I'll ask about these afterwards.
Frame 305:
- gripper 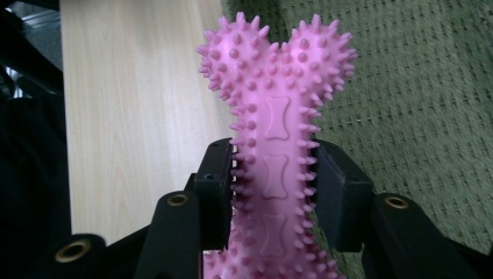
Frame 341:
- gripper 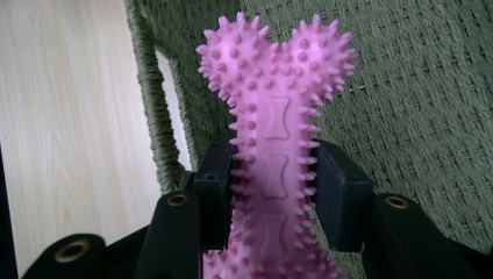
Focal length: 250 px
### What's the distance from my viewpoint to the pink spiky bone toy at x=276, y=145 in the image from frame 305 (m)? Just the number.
0.076

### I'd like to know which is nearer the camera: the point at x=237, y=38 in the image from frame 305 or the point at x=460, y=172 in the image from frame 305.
point at x=237, y=38 in the image from frame 305

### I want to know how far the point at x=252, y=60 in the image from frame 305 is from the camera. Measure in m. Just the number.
0.076

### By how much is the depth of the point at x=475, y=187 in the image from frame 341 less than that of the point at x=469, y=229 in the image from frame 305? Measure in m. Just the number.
0.039

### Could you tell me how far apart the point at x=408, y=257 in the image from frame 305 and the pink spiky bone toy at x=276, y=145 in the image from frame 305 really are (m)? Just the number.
0.041

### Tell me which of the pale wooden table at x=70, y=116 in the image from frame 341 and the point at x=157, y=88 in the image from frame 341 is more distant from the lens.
pale wooden table at x=70, y=116 in the image from frame 341

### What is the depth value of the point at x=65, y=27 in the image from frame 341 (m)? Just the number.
0.290

